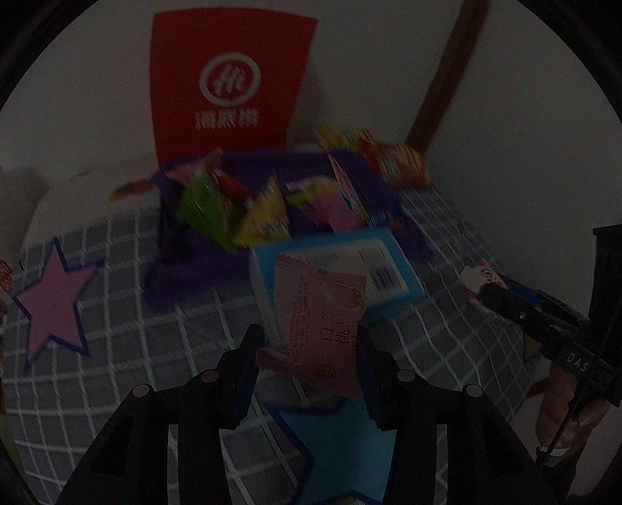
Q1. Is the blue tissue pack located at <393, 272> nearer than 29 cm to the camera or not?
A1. yep

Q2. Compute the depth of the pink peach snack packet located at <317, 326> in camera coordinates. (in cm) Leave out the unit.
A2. 10.7

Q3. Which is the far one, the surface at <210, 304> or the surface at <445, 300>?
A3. surface at <445, 300>

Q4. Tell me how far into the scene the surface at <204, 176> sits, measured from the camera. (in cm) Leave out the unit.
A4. 22.8

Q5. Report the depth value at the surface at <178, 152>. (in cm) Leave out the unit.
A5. 30.1

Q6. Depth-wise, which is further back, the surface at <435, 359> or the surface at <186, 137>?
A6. surface at <186, 137>

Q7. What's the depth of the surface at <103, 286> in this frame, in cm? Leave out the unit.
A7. 19.6

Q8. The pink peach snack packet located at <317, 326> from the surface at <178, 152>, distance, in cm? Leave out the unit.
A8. 35.1

